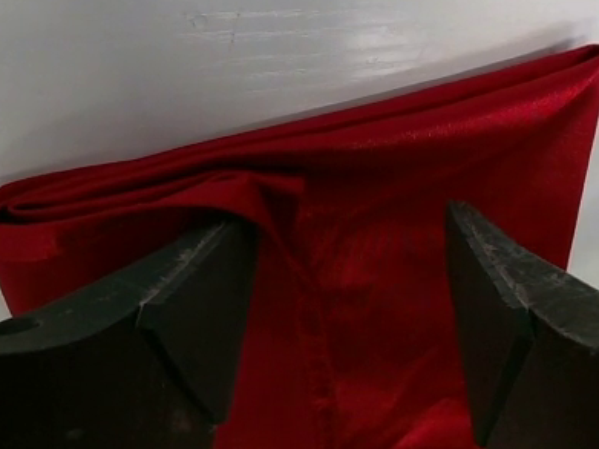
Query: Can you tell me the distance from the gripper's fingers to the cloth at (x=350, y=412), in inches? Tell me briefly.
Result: The gap from the gripper tips to the cloth at (x=350, y=412) is around 4.0 inches.
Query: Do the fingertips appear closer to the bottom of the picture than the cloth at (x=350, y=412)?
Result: No.
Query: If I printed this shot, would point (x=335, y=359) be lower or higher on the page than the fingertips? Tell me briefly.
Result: In the shot, point (x=335, y=359) appears lower than the fingertips.
